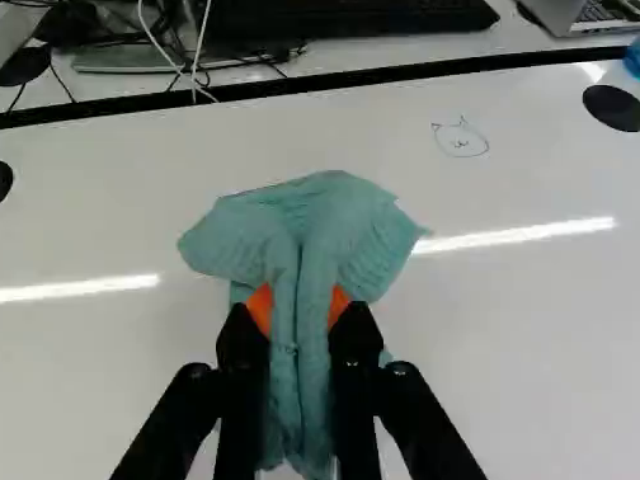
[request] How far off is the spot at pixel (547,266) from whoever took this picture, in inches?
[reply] 12.8 in
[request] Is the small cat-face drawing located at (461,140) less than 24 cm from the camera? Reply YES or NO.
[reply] NO
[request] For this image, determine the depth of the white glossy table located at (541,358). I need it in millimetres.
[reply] 283 mm
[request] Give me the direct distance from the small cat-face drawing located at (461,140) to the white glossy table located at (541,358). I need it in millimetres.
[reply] 259 mm
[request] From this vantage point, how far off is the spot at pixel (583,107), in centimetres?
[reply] 43.5 cm
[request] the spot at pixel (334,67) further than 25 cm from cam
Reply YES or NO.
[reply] YES
